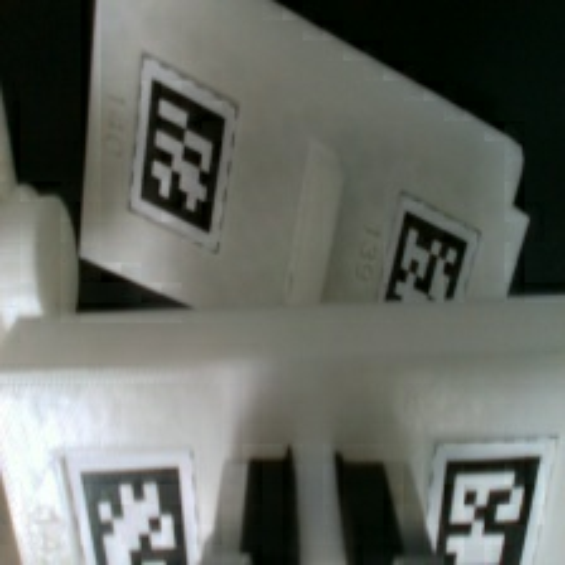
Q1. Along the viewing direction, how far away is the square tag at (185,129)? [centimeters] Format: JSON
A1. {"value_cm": 11.0}

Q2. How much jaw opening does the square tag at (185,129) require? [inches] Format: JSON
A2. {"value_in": 1.0}

